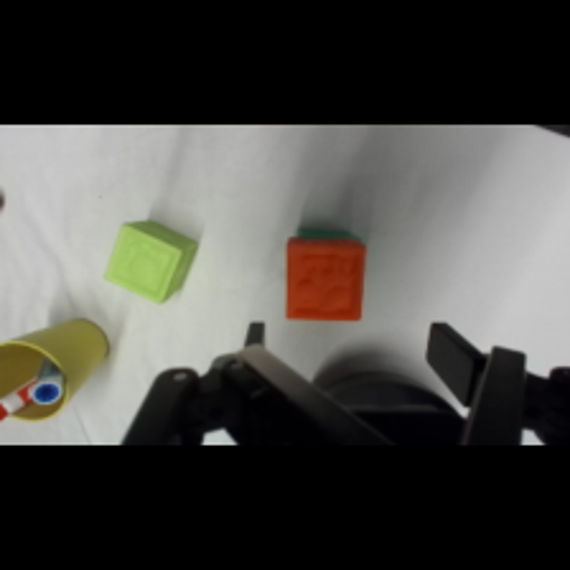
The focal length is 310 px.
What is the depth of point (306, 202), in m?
0.30
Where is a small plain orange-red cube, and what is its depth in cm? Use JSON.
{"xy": [324, 278], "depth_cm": 22.0}
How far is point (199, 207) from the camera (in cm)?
30.4
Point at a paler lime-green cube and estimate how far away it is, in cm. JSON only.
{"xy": [148, 260], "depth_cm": 26.9}
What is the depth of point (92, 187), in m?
0.30
